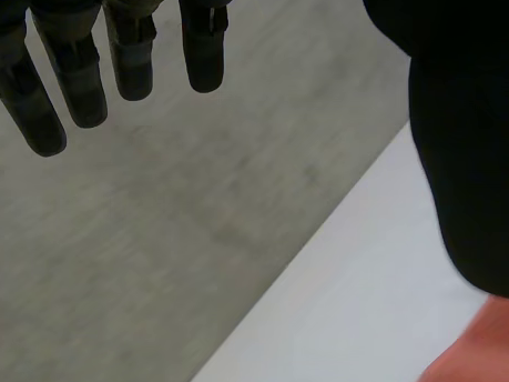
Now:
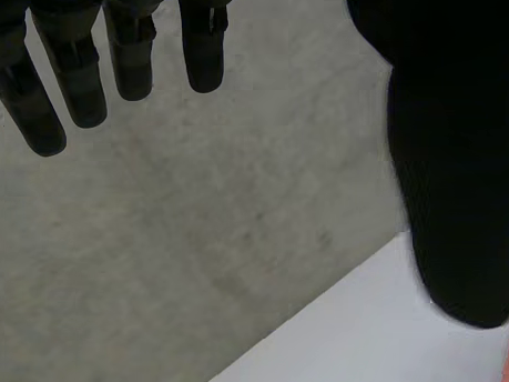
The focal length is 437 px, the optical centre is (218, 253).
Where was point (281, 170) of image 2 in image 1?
[254, 113]
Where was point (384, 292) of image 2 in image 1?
[382, 206]
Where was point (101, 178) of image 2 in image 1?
[78, 158]
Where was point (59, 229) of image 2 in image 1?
[49, 217]
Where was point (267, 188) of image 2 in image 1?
[245, 133]
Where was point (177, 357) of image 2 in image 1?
[195, 317]
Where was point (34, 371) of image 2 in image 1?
[60, 361]
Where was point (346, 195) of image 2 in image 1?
[323, 125]
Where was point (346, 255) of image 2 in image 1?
[336, 184]
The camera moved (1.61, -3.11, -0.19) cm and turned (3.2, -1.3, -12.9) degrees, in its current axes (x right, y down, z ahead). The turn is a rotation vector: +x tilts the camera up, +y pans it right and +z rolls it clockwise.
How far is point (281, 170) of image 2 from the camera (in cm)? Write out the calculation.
In image 1: (254, 113)
Lens distortion: small
With the camera's turn undone = (254, 113) rotated by (-3.2, 1.3, 12.9) degrees = (291, 151)
Shift in y = 151 − 170 = -19 px
Pixels from centre = 151 − 253 = -102 px
Depth = (focal length × move down − pixels from centre × move ahead) / shift = (437 × (-3.11) − (-102) × (-0.19)) / (-19) = (-1359.07 − 19.38) / (-19) = -1378.45 / (-19) = 72.5 cm
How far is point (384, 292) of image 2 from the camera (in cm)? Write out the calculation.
In image 1: (382, 206)
Lens distortion: small
With the camera's turn undone = (382, 206) rotated by (-3.2, 1.3, 12.9) degrees = (397, 269)
Shift in y = 269 − 292 = -23 px
Pixels from centre = 269 − 253 = 16 px
Depth = (focal length × move down − pixels from centre × move ahead) / shift = (437 × (-3.11) − 16 × (-0.19)) / (-23) = (-1359.07 − (-3.04)) / (-23) = -1356.03 / (-23) = 59.0 cm
